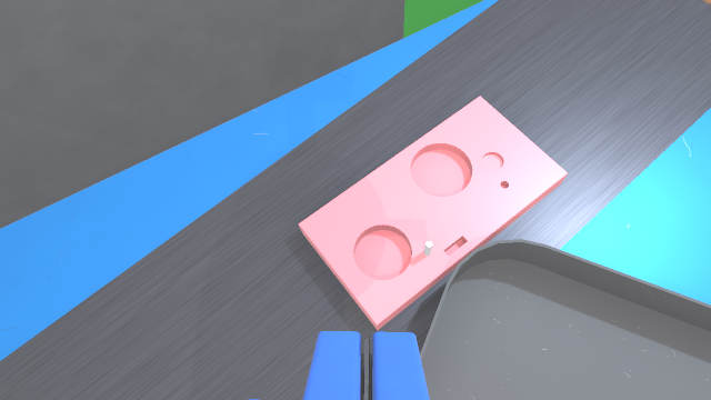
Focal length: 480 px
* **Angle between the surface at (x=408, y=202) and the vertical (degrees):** 90
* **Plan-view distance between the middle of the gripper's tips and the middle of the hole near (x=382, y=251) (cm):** 9.8
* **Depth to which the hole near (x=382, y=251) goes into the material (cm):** 1.1
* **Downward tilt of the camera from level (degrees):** 64
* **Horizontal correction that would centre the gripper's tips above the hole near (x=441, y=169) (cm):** 17.3
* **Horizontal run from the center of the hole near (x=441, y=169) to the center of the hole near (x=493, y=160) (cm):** 4.1
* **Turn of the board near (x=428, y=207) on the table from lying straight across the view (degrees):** 37
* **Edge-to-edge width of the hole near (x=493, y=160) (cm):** 1.6
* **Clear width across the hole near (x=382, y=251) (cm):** 4.3
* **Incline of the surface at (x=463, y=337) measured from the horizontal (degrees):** 0
